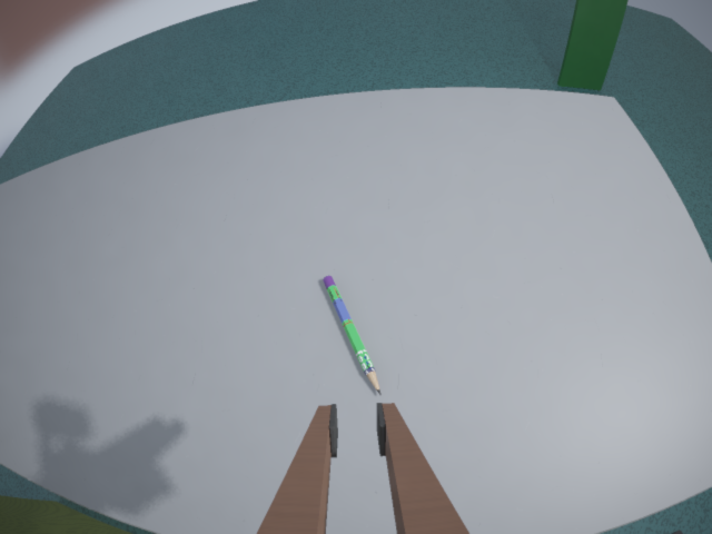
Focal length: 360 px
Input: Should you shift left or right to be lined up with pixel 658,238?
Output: right
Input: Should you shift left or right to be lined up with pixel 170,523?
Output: left
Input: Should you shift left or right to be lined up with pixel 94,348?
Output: left
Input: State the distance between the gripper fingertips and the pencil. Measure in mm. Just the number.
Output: 202
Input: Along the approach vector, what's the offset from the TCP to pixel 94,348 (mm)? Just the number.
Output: 227
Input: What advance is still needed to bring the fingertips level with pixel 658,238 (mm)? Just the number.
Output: 220
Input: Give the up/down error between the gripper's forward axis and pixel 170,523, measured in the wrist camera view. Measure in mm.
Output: down 195
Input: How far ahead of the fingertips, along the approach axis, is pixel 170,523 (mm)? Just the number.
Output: 113
